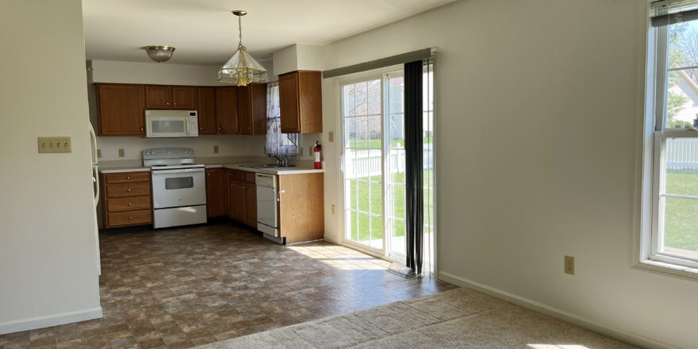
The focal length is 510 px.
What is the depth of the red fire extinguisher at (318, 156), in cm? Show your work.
Opposite edges: (317, 140), (318, 169)
Physical span ≈ 33.2 cm
Span in the image = √((318 - 317)² + (169 - 140)²) = 29 px
Depth = focal length · physical span / span in the image = 510 · 33.2 / 29 = 583.9 cm
